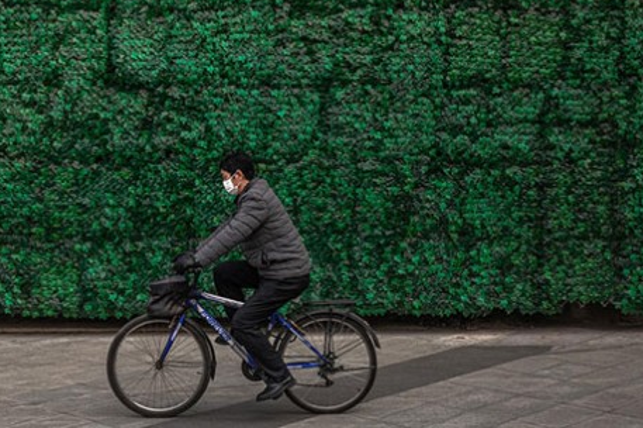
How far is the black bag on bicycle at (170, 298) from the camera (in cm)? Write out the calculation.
Edge pixels: (149, 288), (189, 288)
Real span ≈ 24.1 cm
Apparent span = 189 - 149 = 40 px
Focal length ≈ 1170 px
Depth = focal length × real span / apparent span = 1170 × 24.1 / 40 = 704.9 cm
